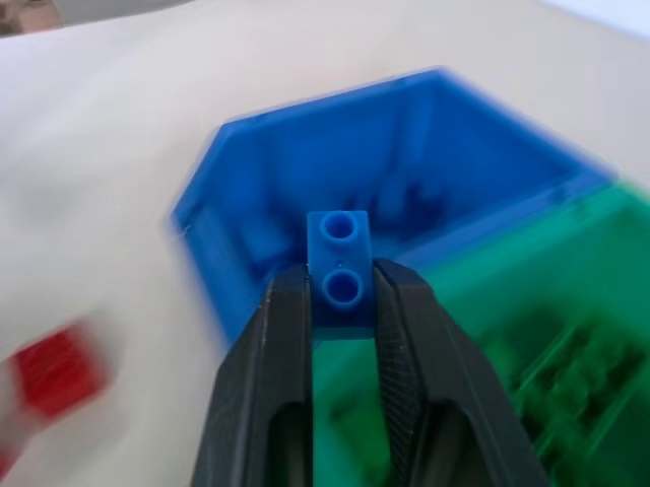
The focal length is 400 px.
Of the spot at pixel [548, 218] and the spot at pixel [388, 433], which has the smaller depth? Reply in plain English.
The closer one is the spot at pixel [388, 433].
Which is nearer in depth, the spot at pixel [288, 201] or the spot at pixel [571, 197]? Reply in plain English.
Should be the spot at pixel [571, 197].
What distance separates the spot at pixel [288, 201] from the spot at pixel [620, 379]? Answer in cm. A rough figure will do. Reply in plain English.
I'd say 18 cm.
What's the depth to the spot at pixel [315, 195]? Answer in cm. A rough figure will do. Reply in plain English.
The camera is 24 cm from the spot at pixel [315, 195].
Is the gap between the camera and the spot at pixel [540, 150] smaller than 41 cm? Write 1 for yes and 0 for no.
1
